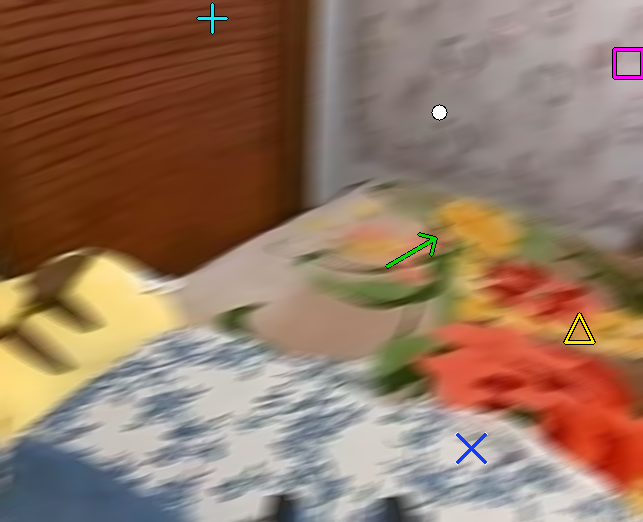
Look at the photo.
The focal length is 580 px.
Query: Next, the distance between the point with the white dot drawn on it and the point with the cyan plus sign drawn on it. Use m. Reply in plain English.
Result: I get 1.19 metres.
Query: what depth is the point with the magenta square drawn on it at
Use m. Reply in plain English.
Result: 1.62 metres from the camera.
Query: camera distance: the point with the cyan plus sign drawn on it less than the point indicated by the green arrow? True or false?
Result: true
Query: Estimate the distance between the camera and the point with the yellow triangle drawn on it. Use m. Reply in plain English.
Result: 0.97 metres.
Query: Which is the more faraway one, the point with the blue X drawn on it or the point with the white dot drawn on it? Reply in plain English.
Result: My answer is the point with the white dot drawn on it.
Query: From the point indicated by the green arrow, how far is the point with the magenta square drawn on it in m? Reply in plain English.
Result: Just about 1.03 metres.
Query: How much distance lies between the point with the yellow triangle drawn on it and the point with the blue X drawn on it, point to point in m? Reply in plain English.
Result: ~0.72 metres
